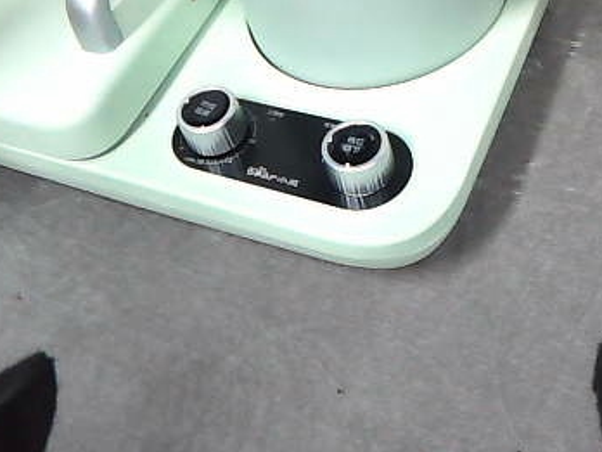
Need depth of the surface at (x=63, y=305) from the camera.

About 44.4 cm

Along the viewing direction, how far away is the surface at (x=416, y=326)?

About 39.0 cm

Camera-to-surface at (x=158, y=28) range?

About 43.1 cm

